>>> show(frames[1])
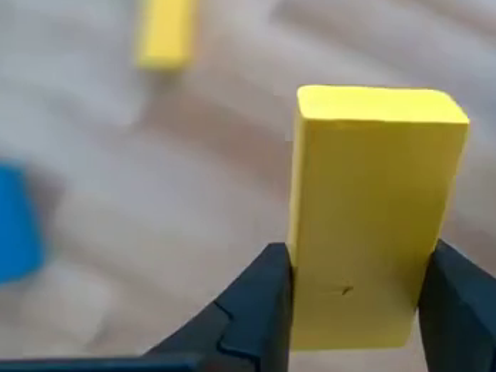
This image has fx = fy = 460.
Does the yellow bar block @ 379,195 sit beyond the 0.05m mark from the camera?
Yes.
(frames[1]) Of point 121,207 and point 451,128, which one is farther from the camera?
point 121,207
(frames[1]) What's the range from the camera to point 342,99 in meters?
0.082
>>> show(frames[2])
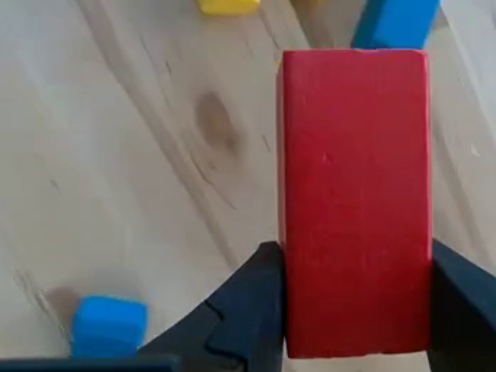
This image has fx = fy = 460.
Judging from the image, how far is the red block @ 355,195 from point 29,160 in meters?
0.188
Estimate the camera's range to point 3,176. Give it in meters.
0.227
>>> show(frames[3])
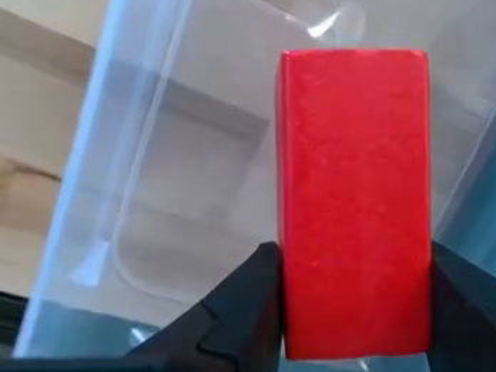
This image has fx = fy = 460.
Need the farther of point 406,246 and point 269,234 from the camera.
point 269,234
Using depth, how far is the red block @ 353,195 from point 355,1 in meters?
0.087
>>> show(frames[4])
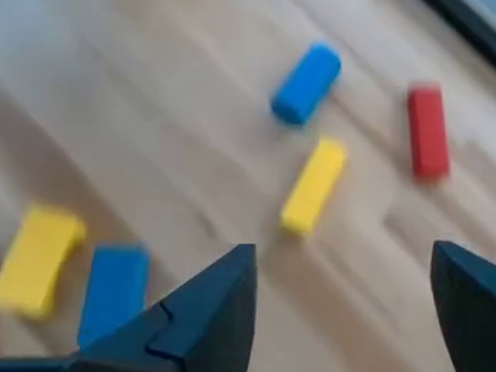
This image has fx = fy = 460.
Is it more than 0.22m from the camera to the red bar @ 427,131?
Yes.
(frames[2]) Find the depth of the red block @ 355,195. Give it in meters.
0.087
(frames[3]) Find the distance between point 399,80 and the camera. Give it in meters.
0.087
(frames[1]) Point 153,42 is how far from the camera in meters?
0.278
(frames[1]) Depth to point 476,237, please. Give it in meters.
0.274
